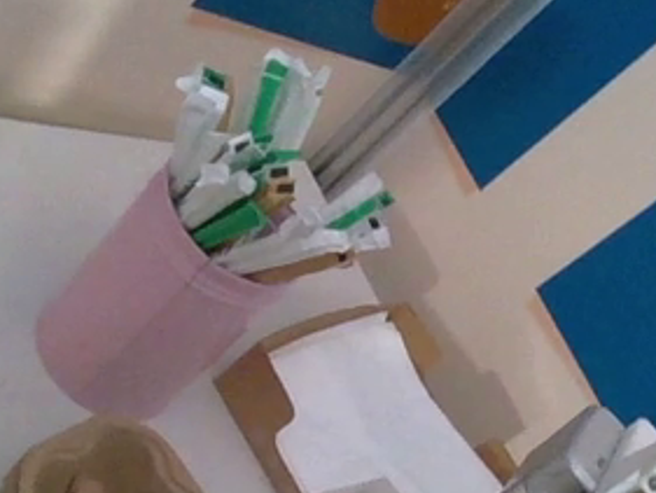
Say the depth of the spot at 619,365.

77.7 centimeters

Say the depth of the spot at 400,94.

91.6 centimeters

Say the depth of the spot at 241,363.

65.8 centimeters

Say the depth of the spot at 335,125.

94.4 centimeters

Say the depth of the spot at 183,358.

56.0 centimeters

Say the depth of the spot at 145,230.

52.1 centimeters

